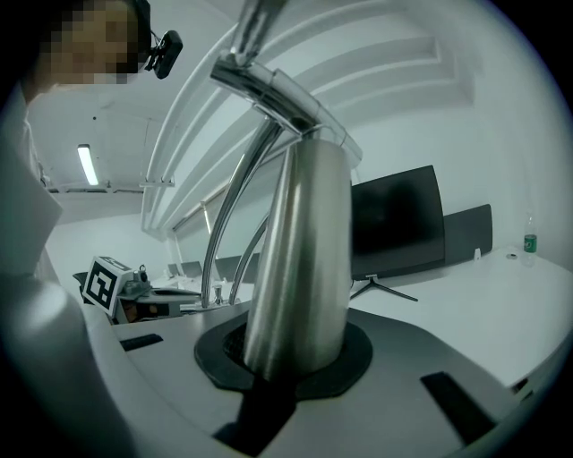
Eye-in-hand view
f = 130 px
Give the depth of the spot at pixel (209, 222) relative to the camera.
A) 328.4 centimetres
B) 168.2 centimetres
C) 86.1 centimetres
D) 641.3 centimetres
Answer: B)
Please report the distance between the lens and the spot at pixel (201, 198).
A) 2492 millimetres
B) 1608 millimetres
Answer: B)
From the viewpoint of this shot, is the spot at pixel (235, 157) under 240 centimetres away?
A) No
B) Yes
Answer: B)
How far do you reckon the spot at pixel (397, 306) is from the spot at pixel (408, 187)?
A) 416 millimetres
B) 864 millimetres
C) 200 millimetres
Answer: A)
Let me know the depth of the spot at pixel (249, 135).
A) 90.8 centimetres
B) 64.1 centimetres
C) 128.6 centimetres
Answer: A)
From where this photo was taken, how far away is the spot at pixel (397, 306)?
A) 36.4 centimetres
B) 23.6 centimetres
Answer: A)
